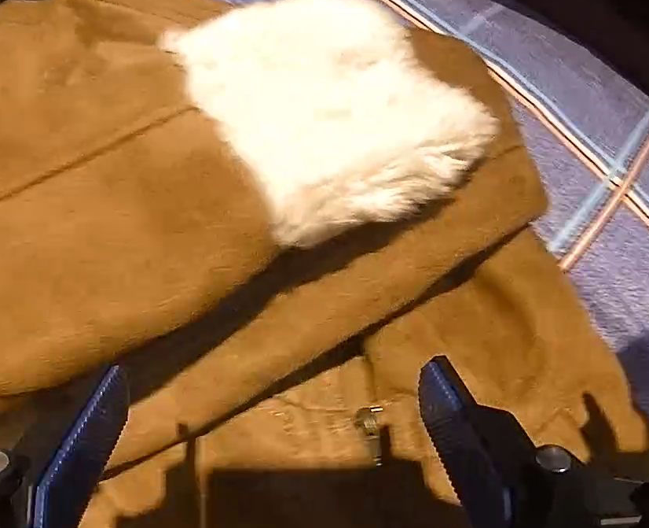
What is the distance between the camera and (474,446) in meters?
0.090

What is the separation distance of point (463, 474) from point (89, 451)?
3.05 inches

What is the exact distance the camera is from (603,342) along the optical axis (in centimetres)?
24.8

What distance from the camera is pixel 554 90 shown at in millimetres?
331

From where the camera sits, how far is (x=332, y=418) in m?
0.230

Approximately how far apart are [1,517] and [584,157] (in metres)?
0.370

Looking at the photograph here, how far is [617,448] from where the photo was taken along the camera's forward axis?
0.229 metres

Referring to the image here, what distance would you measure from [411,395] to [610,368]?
4.92 inches

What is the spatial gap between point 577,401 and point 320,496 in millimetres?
151

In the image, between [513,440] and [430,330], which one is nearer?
[513,440]

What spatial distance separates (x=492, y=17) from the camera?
0.353 m

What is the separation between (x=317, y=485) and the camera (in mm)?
214

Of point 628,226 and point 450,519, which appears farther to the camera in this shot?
point 628,226

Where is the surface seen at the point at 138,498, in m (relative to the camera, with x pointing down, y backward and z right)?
(0.117, -0.205, -0.088)

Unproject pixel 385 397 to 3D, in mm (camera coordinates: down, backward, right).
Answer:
(68, -238, 32)

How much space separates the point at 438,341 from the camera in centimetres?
24.9

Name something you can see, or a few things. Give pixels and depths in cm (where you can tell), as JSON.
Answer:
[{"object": "checked blue bedspread", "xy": [630, 147], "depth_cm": 31.8}, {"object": "tan suede coat", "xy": [25, 257]}]

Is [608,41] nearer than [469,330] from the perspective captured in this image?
No
